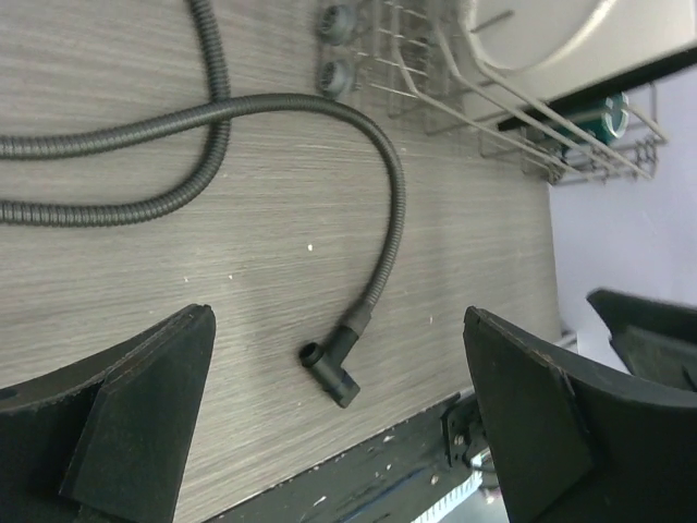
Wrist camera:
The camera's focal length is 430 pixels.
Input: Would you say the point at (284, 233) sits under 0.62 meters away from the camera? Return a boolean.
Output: true
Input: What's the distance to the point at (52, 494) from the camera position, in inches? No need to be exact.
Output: It's about 3 inches away.
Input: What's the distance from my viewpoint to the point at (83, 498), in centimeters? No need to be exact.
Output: Depth: 7 centimeters.
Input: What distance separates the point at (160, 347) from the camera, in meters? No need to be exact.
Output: It's roughly 0.11 meters from the lens.
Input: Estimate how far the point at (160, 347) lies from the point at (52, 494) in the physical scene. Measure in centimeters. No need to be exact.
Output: ~4 centimeters
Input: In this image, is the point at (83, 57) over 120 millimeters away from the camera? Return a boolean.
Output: true
